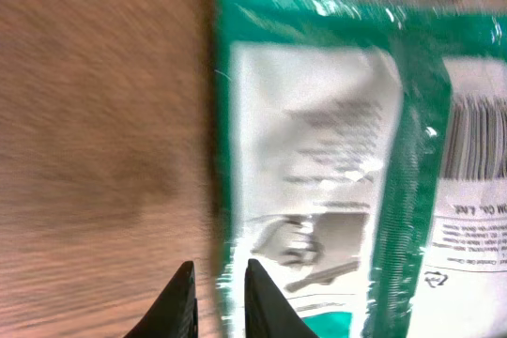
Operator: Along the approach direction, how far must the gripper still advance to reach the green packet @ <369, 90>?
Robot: 58 mm
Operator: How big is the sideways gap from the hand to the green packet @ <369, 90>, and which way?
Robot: right: 62 mm
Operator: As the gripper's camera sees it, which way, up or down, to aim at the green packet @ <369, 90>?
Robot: up
